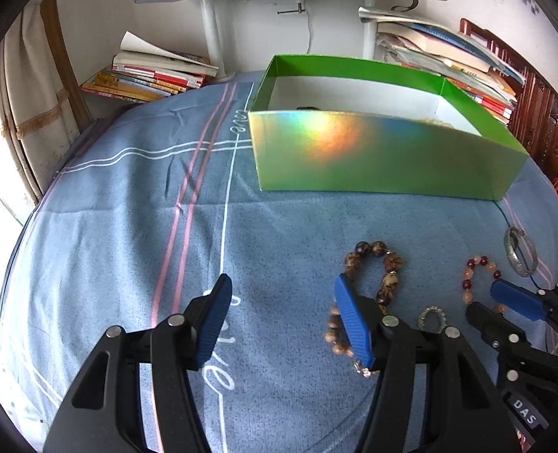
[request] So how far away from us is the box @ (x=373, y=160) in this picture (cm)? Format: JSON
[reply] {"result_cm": 15.1}
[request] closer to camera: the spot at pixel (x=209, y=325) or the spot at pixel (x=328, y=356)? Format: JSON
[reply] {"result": "spot at pixel (x=209, y=325)"}
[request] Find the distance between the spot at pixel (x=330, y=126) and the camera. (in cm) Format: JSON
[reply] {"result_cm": 13.1}
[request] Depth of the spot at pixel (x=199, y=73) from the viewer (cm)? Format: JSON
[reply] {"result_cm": 34.3}
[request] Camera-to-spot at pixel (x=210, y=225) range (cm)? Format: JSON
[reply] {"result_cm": 17.2}
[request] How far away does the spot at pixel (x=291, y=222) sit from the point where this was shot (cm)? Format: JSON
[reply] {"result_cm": 16.9}
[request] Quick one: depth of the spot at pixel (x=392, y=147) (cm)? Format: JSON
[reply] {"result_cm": 13.8}
